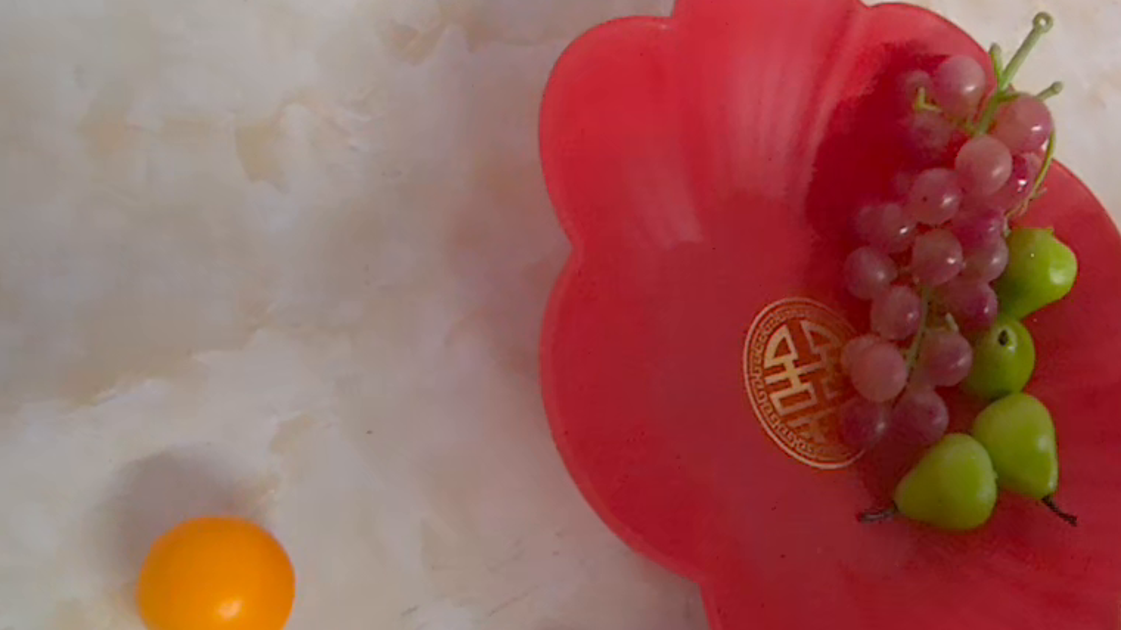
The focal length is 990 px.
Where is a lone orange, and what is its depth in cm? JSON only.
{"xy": [216, 590], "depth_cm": 21.6}
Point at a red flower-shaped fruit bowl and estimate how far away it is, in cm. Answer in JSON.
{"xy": [708, 207], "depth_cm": 34.8}
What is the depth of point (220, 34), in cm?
28.2
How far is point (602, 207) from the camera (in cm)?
28.5
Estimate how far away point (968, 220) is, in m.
0.35
